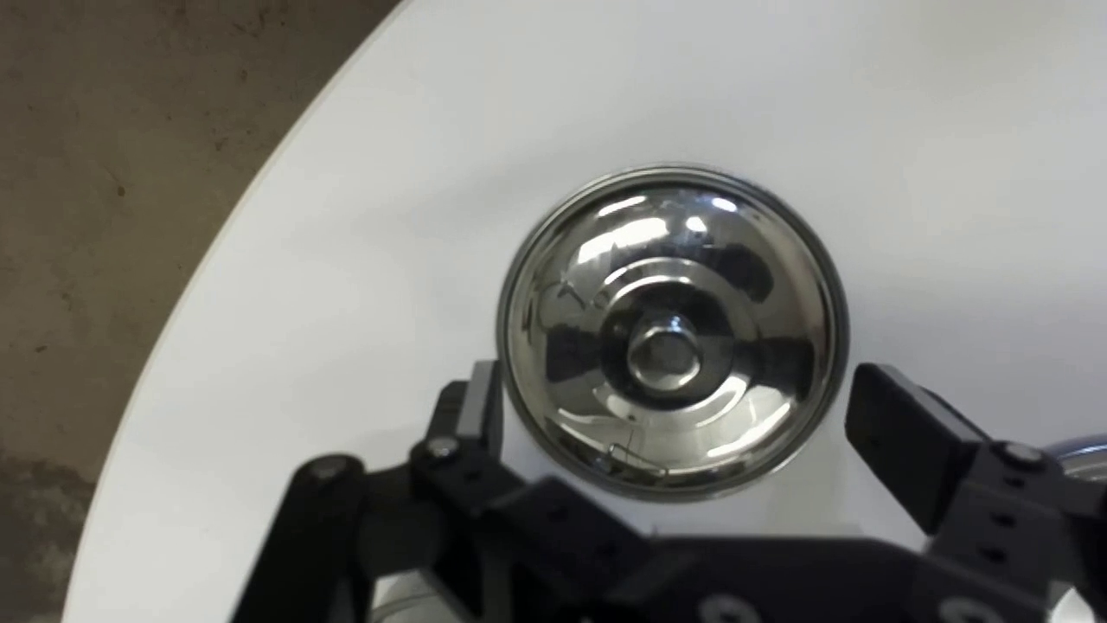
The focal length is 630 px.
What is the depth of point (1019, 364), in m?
0.169
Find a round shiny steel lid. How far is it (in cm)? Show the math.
Location: (675, 304)
Edges: (517, 255), (825, 409)
Size in pixels = sqrt((825 - 517)**2 + (409 - 255)**2) = 344 px
Physical size ~ 9.7 cm
Distance = focal length * physical size / size in pixels = 630 * 9.7 / 344 = 17.8 cm
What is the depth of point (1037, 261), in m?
0.164
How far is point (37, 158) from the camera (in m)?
1.076
